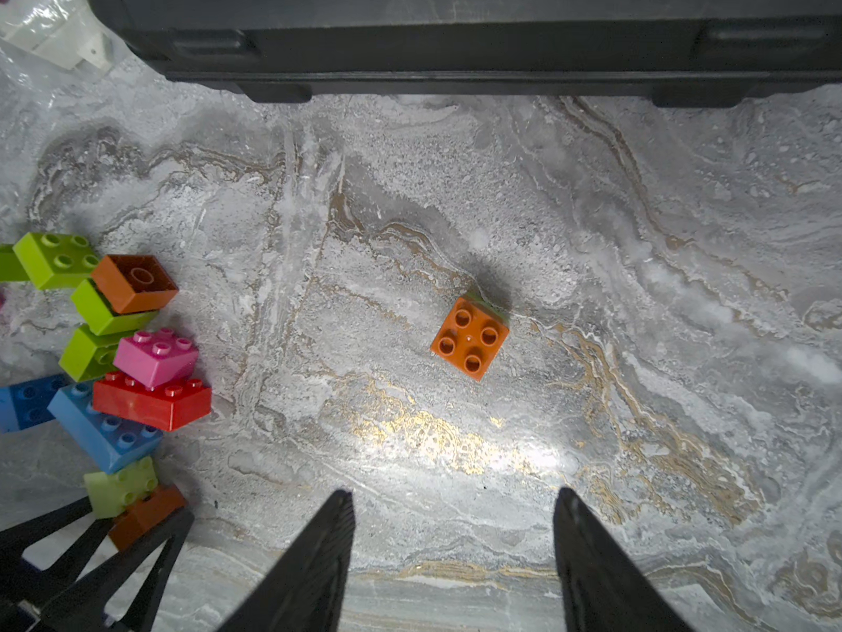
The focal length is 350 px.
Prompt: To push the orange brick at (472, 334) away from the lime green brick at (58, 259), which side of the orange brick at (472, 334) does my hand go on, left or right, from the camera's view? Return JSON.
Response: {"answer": "left"}

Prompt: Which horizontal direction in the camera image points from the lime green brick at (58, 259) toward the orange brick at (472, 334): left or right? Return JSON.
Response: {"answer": "right"}

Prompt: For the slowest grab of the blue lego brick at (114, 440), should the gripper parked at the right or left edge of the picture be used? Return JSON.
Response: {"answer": "right"}

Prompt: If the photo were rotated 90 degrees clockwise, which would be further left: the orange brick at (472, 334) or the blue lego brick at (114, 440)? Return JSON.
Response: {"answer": "the blue lego brick"}

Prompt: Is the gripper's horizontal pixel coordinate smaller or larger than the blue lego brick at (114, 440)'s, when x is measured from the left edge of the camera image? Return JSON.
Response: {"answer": "larger"}

